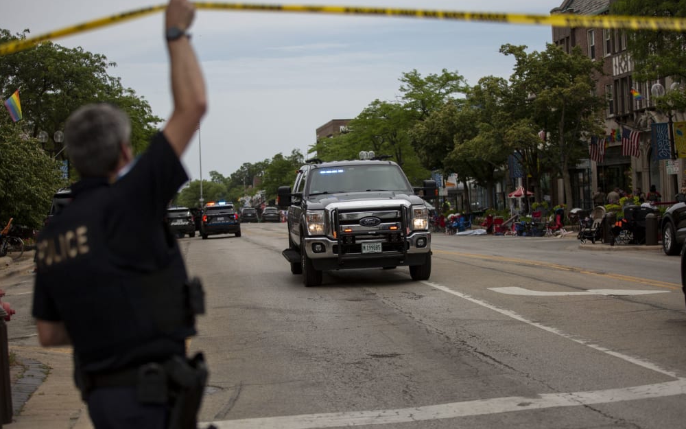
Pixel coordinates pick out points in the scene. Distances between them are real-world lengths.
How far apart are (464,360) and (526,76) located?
37764 mm

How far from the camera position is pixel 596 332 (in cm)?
1074

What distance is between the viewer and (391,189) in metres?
17.7

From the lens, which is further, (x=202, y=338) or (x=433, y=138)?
(x=433, y=138)

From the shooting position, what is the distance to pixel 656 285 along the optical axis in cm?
1576

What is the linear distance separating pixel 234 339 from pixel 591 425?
562cm

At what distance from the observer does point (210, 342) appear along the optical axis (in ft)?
37.2

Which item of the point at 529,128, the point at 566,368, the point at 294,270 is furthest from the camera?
the point at 529,128

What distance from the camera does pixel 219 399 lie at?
8097mm

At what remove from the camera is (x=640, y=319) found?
11.7m

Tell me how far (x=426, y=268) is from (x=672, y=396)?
31.9 ft

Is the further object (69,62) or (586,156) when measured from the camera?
(69,62)

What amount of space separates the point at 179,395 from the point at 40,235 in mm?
737

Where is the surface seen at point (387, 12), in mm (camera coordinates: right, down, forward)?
(196, -880, 4293)

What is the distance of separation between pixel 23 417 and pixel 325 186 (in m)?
10.9

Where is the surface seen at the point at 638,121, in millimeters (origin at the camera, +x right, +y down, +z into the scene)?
(14748, -4659, 49090)

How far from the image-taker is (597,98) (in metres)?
44.7

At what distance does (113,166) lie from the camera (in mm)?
3389

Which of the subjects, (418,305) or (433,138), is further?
(433,138)

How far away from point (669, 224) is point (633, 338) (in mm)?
15046

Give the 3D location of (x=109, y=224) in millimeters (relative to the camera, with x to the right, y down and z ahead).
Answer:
(-781, 32, 3295)

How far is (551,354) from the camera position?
9497 millimetres

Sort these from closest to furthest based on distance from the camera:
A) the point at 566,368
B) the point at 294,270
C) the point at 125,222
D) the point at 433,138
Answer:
1. the point at 125,222
2. the point at 566,368
3. the point at 294,270
4. the point at 433,138
